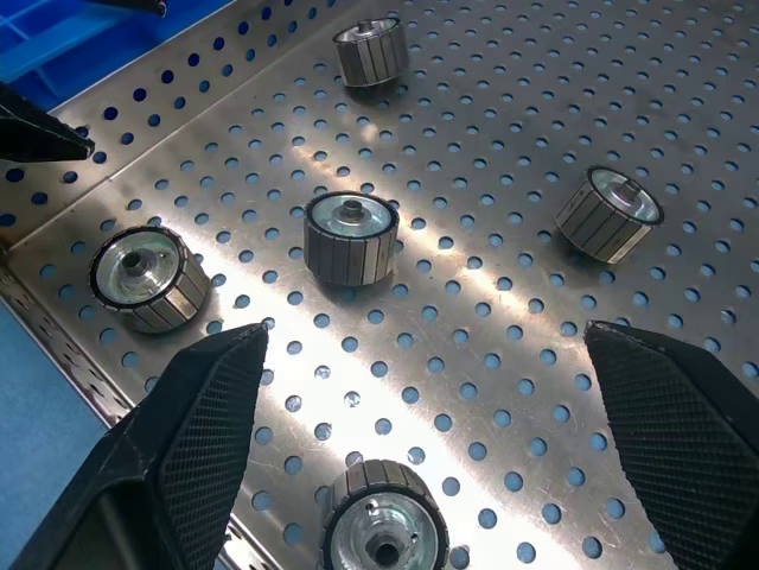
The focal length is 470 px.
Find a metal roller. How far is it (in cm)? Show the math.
Position in the image: (610, 214)
Opposite edges: (586, 252), (634, 181)
Span in pixels = √((634 − 586)² + (252 − 181)²) = 86 px
Physical span ≈ 3.7 cm
Depth = focal length × physical span / span in pixels = 470 × 3.7 / 86 = 20.2 cm
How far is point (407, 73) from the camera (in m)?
0.276
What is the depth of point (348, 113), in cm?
26.1
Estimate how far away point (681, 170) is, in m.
0.246
